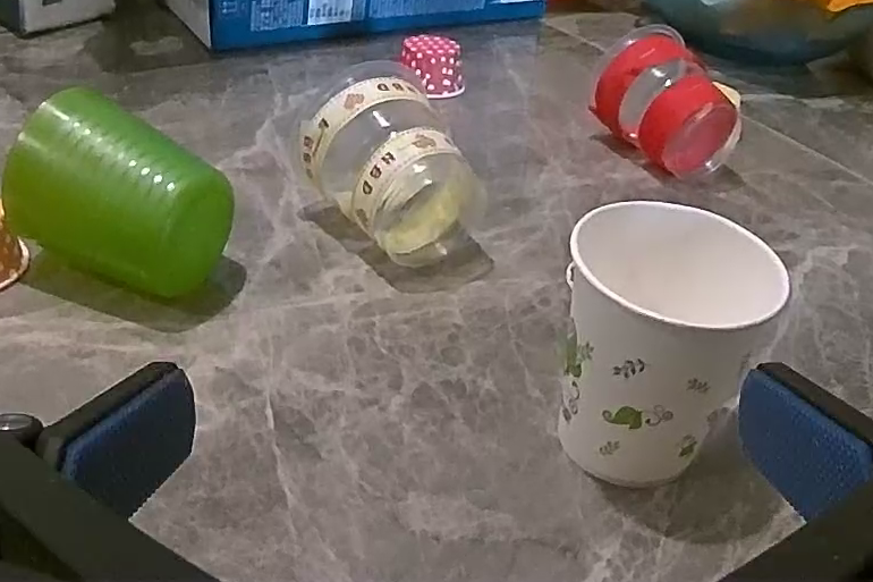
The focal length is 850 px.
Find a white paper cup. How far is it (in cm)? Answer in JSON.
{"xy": [664, 349], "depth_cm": 23.6}
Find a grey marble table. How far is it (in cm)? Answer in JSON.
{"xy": [353, 395], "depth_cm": 30.0}
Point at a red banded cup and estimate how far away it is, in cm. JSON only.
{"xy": [667, 106], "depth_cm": 46.7}
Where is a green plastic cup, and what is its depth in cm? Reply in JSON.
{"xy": [115, 193], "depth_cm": 30.7}
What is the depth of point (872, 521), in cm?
7.2
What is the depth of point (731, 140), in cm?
48.9
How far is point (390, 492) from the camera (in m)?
0.261
